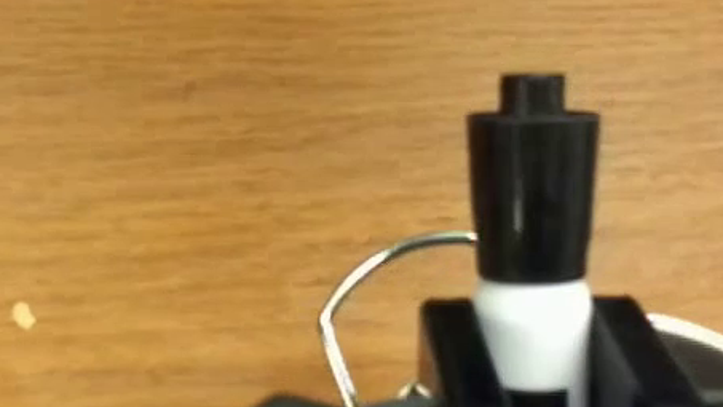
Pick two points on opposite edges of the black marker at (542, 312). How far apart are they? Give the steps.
Actual size ≈ 1.6 cm
Edge pixels: (476, 312), (591, 312)
Size in the image = 591 − 476 = 115 px
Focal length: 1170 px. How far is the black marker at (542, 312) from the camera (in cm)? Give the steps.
Depth = focal length × actual size / size in the image = 1170 × 1.6 / 115 = 16.3 cm
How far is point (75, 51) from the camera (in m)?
0.251
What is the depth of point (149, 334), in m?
0.239
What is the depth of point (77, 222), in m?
0.243
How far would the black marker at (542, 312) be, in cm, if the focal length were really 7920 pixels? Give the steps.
Depth = focal length × actual size / size in the image = 7920 × 1.6 / 115 = 110.2 cm
